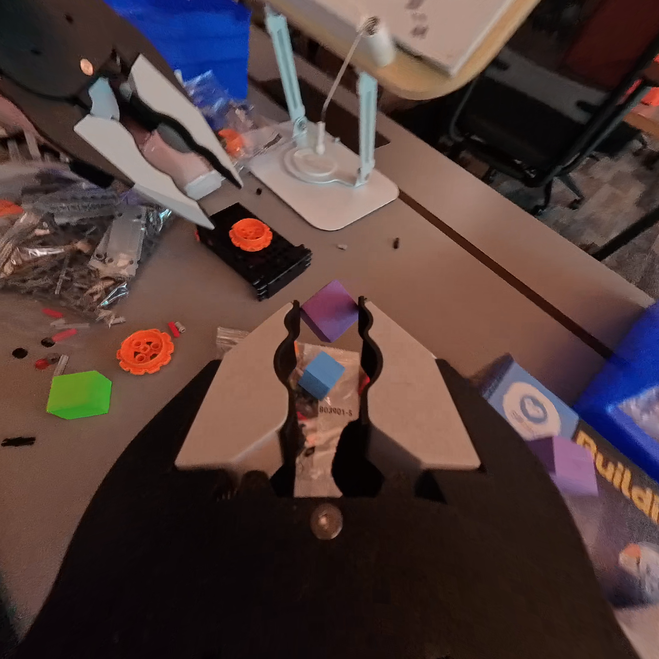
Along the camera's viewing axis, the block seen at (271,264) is 0.275 metres out.
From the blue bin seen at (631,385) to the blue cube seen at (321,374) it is 0.257 metres.
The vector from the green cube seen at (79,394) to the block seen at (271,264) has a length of 0.179 metres.
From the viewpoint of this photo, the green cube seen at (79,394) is 0.188 metres away.
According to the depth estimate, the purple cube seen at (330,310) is 0.147 metres from the camera.
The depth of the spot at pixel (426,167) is 0.465 metres.
